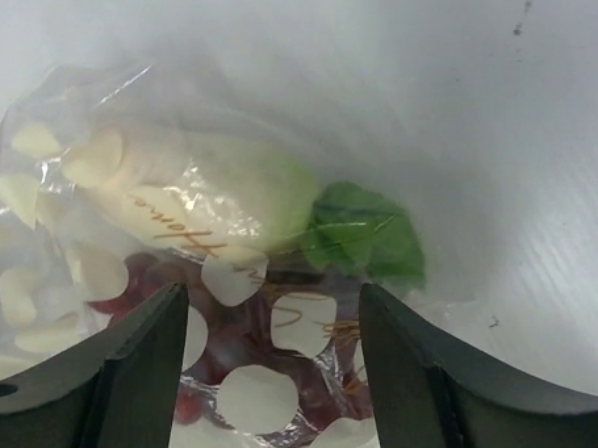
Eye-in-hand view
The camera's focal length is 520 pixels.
Operator: What's the z-distance of point (352,263) from the camera?
Robot: 8 in.
Operator: In this picture, how far from the camera is point (483,1)?
Robot: 8 in.
Operator: For this image, is the camera closer to point (364,160) or not, when compared with point (67,392)? Yes or no?
Robot: No.
Operator: Is point (400,230) less than 3.8 in from the camera? Yes or no?
Robot: No.
Operator: How far back from the lens is point (37,269)?
Robot: 9 in.
Operator: Point (423,213) is how far from the camera?
Robot: 9 in.
